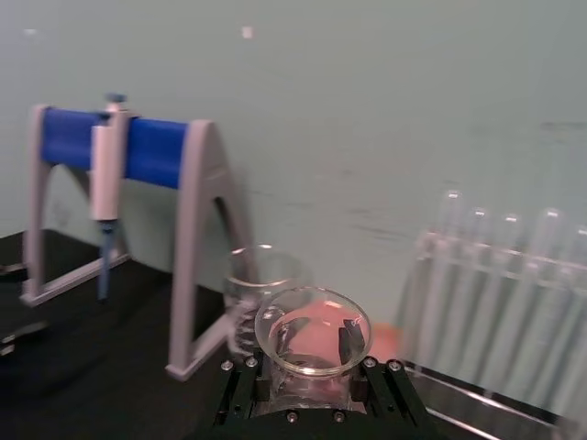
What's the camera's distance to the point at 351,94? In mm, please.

361 millimeters.

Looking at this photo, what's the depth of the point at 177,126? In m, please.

0.374 meters.

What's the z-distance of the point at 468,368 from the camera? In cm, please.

39.7 centimeters.

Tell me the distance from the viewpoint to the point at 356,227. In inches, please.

16.2 inches.

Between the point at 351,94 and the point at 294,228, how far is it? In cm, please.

17.4 centimeters.

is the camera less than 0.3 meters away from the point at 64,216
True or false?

False.

